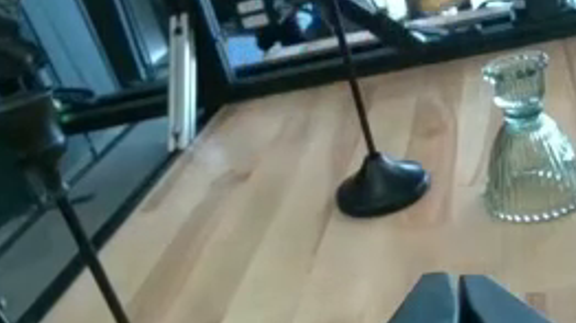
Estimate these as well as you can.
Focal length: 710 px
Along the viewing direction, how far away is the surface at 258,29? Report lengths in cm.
81.7
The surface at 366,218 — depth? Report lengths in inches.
19.1
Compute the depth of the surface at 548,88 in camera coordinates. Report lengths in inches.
23.2
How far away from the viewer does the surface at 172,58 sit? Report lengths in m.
0.787
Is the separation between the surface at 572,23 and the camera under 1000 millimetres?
yes
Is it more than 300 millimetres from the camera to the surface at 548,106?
yes
